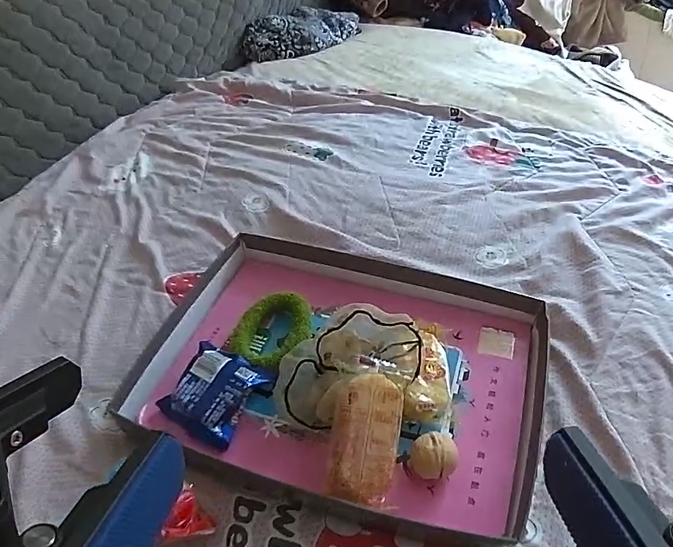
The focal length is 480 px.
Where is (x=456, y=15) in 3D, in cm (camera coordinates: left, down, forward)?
(-42.9, -96.4, 157.0)

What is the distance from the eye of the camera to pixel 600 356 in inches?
15.15

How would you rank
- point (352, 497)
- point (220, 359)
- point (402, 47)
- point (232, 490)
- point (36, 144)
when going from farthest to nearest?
point (402, 47), point (36, 144), point (220, 359), point (232, 490), point (352, 497)

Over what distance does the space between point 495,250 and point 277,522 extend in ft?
1.14

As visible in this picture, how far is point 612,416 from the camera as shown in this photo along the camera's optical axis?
0.34 meters

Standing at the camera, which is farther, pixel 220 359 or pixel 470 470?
pixel 220 359

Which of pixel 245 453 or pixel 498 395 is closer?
pixel 245 453

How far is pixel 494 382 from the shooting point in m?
0.37

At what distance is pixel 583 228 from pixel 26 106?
85.9 cm

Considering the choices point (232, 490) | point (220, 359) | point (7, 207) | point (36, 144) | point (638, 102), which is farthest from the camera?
point (638, 102)

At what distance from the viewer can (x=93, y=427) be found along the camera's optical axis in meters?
0.34

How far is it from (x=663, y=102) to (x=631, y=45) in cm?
136.8

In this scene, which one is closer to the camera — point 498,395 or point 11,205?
point 498,395

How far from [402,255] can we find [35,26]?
72.1cm

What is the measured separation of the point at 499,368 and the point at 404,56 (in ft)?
3.27

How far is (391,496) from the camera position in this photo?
0.30m

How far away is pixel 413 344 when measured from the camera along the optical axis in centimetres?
33.9

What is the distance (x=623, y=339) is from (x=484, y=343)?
0.468ft

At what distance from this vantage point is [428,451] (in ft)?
0.98

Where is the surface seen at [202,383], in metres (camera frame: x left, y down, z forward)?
(0.101, 0.081, 0.346)

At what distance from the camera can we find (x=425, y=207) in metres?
0.55

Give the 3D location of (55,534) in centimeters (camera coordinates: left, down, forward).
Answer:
(5.3, 4.6, 6.8)

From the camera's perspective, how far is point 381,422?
0.29 metres
